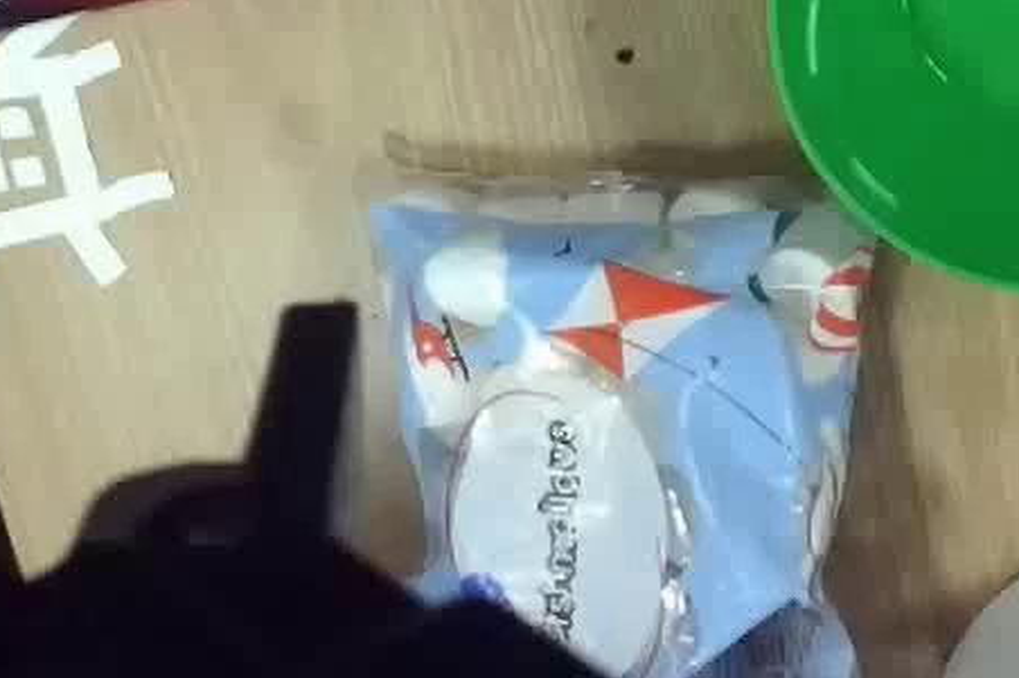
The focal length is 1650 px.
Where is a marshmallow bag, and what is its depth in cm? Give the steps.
Pixel: (618, 311)
Opposite edges: (406, 445), (843, 463)
Size in pixels = √((843 − 406)² + (463 − 445)²) = 437 px
Physical size ≈ 13.5 cm
Depth = focal length × physical size / size in pixels = 1650 × 13.5 / 437 = 51.0 cm
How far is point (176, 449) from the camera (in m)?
0.61
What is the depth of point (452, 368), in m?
0.51
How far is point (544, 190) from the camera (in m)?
0.53
